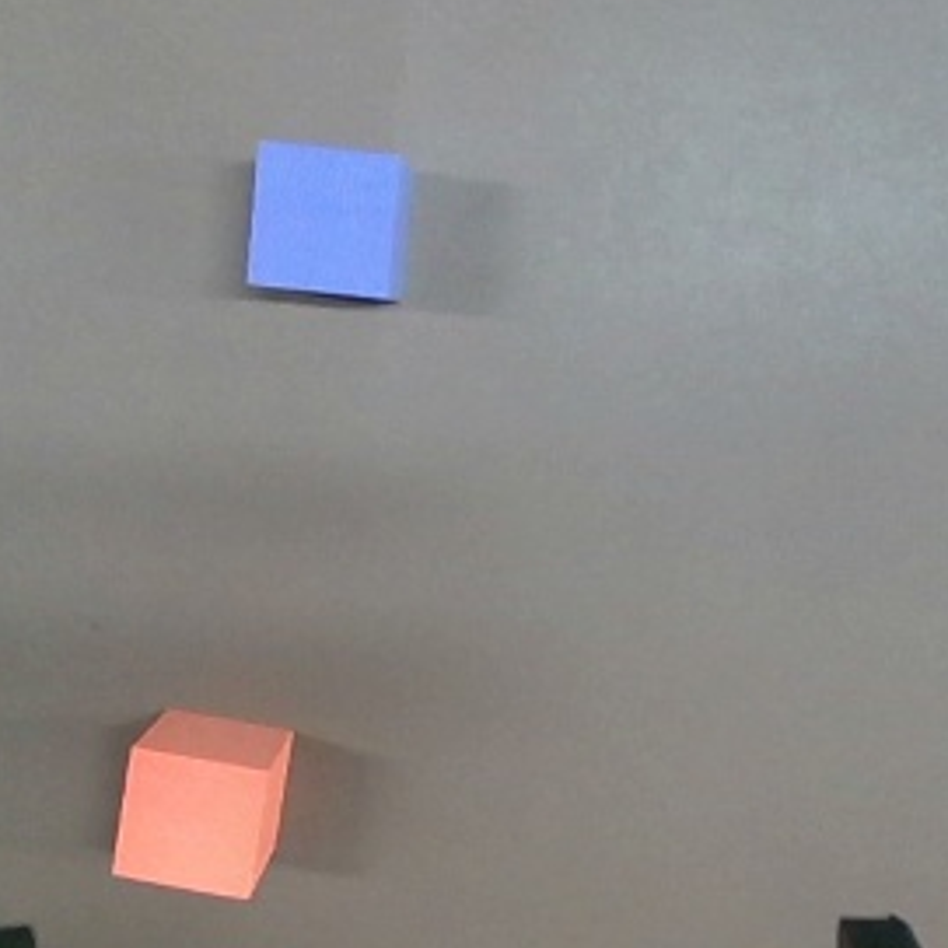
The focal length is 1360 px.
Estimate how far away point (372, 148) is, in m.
0.618
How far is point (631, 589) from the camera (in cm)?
64.1
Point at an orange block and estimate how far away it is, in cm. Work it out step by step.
Position in the image: (208, 778)
Endpoints: (187, 886), (217, 717)
Span in the image = sqrt((217 - 187)^2 + (886 - 717)^2) = 172 px
Actual span: about 7.7 cm
Distance from the camera = focal length * actual span / span in the image = 1360 * 7.7 / 172 = 60.9 cm
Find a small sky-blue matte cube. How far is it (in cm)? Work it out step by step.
Position in the image: (330, 211)
Endpoints: (252, 214), (405, 227)
Span in the image = sqrt((405 - 252)^2 + (227 - 214)^2) = 154 px
Actual span: about 6.4 cm
Distance from the camera = focal length * actual span / span in the image = 1360 * 6.4 / 154 = 56.5 cm
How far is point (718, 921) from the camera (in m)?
0.660
